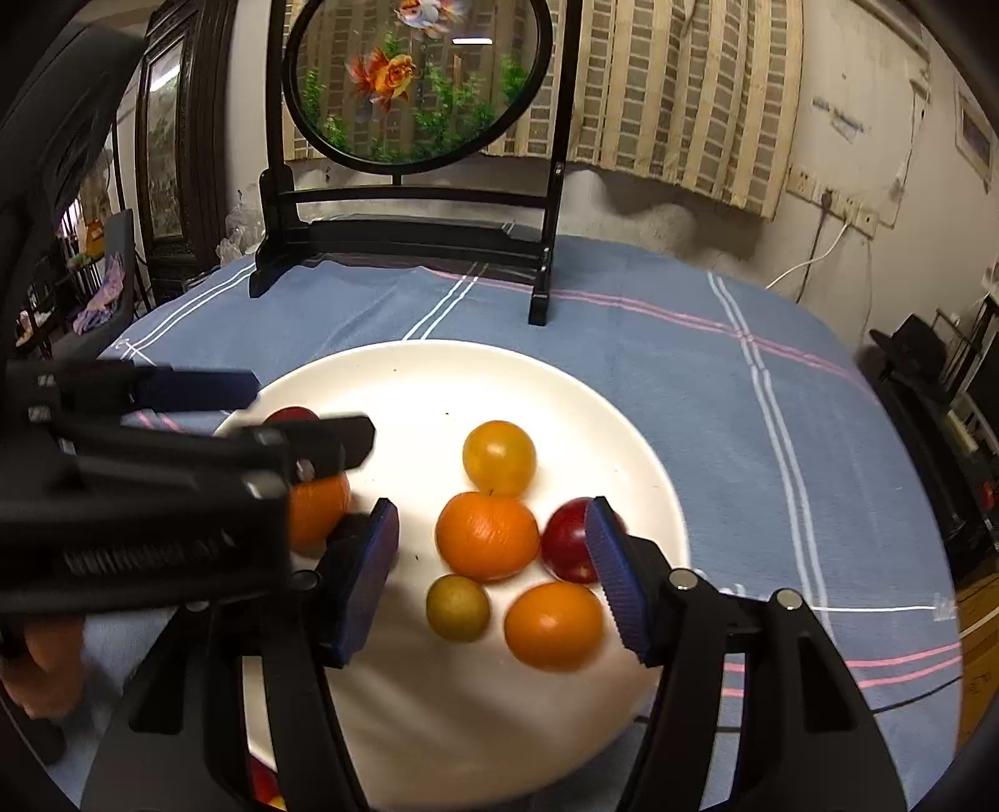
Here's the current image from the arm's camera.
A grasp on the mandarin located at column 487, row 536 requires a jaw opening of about 43 mm.
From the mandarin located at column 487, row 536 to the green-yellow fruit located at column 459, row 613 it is 32 mm.
